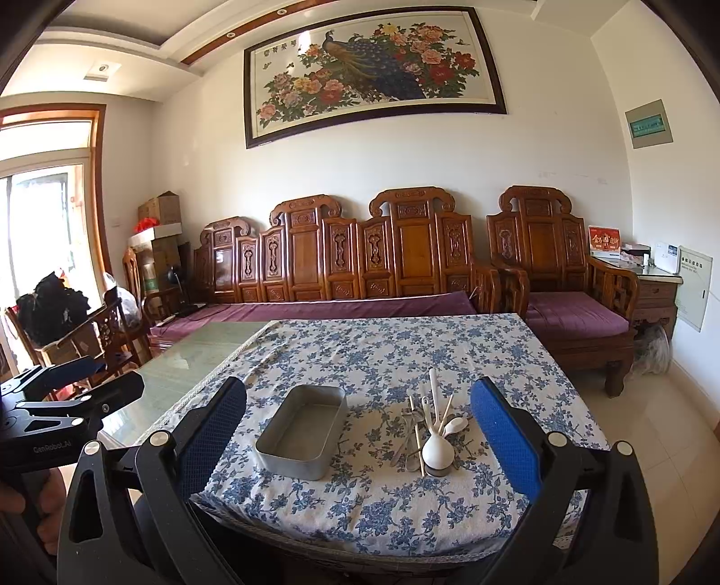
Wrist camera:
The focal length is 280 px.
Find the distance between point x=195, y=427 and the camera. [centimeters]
7.8 cm
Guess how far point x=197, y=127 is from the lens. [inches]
67.6 in
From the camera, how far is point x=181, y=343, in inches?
39.2 in
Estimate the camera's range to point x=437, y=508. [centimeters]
30.8 cm
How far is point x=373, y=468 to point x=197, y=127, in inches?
103.1 in
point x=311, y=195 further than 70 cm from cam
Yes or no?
yes
